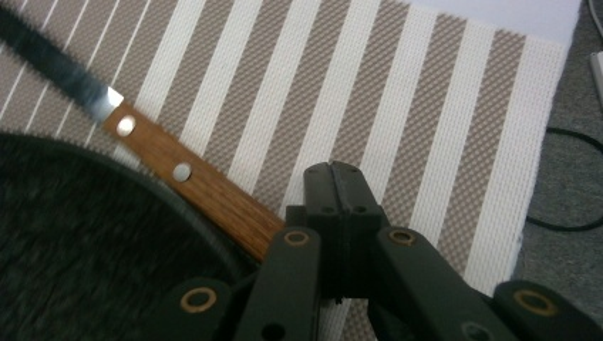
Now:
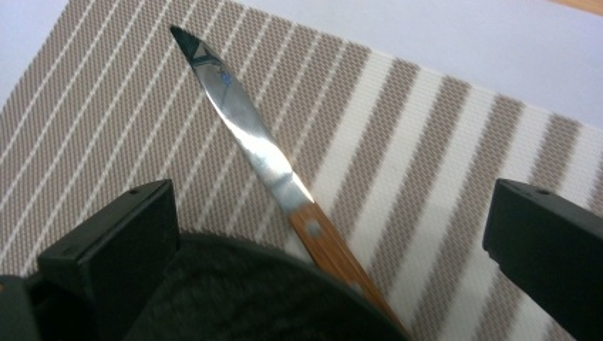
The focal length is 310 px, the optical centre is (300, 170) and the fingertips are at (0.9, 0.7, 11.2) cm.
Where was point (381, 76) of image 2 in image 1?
out of view
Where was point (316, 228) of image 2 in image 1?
[129, 126]
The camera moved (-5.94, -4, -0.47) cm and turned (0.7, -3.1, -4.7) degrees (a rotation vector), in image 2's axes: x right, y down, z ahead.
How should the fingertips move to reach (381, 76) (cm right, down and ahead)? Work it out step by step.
In image 1: out of view, so can't triangulate
Estimated depth ≈ 13.5 cm
Right of the camera = (x − centre x) × depth / focal length = (381 − 300) × 13.5 / 310 = 3.5 cm
Down from the camera = (y − centre y) × depth / focal length = (76 − 170) × 13.5 / 310 = -4.1 cm
Offset = (right, down, depth) − fingertips = (3.5, -4.1, 13.5) − (0.9, 0.7, 11.2) = (2.6, -4.8, 2.3) cm
Between the fingers? no
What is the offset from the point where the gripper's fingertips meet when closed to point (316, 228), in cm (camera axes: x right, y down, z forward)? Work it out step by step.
In image 1: (129, 126)
Lens distortion: small
Corrected for the turn = (129, 126) rotated by (-0.7, 3.1, 4.7) degrees = (154, 118)
Disparity in x = 154 − 316 = -162 px
Pixels from centre = 154 − 300 = -146 px
Depth = (focal length × move right − pixels from centre × move ahead) / disparity = (310 × (-5.94) − (-146) × (-0.47)) / (-162) = (-1841.4 − 68.62) / (-162) = -1910.02 / (-162) = 11.8 cm
Right of the camera = (x − centre x) × depth / focal length = (316 − 300) × 11.8 / 310 = 0.6 cm
Down from the camera = (y − centre y) × depth / focal length = (228 − 170) × 11.8 / 310 = 2.2 cm
Offset = (right, down, depth) − fingertips = (0.6, 2.2, 11.8) − (0.9, 0.7, 11.2) = (-0.3, 1.5, 0.6) cm
Between the fingers? maybe
